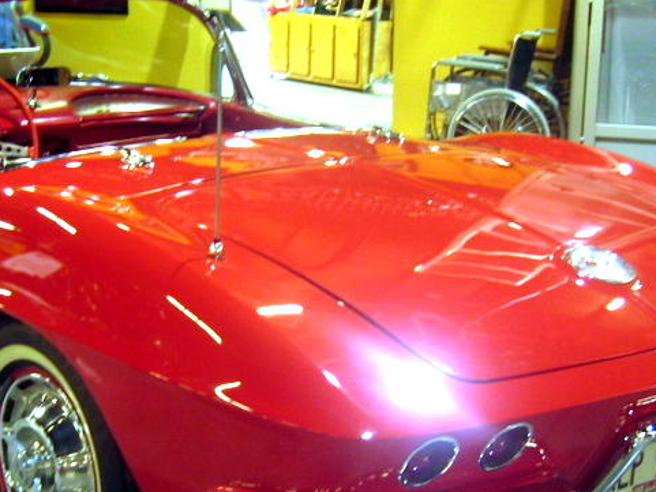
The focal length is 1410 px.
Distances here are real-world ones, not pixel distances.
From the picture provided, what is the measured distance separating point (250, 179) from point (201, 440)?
849mm

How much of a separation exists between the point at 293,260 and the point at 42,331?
483 millimetres

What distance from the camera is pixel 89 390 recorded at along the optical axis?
8.19 feet

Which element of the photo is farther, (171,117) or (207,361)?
(171,117)

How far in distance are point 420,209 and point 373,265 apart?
0.36 metres

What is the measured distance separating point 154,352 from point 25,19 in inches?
76.4

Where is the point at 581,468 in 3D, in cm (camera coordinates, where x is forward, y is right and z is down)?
(239, 42, 37)

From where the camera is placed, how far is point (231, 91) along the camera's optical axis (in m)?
4.31

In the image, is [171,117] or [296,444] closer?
[296,444]

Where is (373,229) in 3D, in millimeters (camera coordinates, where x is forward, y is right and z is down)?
(2716, 85, -30)

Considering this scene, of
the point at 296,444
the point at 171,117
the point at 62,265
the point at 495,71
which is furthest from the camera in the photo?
the point at 495,71

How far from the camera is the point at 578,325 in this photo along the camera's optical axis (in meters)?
2.48

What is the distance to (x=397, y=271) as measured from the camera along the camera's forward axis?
2528mm

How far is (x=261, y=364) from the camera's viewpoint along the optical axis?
224 cm

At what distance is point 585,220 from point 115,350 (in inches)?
40.9

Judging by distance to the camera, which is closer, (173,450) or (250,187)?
(173,450)

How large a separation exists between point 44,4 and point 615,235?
6.06 ft

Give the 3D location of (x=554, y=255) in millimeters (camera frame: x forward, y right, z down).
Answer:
(2689, 420, 20)

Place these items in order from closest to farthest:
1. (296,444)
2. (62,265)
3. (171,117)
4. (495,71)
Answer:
(296,444) → (62,265) → (171,117) → (495,71)

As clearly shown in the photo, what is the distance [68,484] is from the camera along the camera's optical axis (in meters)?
2.66

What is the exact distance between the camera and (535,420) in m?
2.27

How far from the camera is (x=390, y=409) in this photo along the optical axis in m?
2.17

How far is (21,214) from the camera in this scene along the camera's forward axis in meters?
2.74
